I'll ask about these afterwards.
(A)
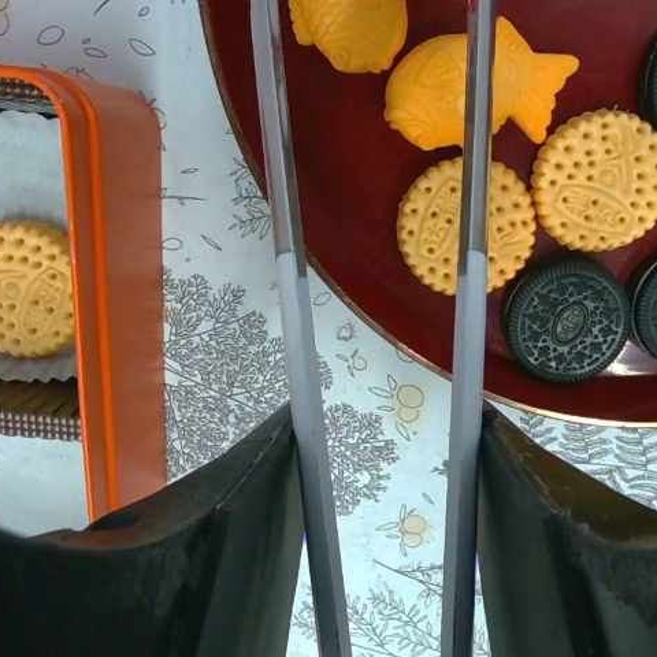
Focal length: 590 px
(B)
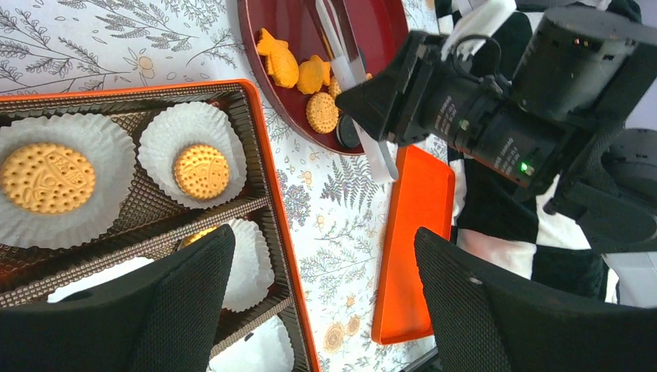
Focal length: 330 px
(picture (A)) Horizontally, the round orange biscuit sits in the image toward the right.
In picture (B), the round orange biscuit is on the left.
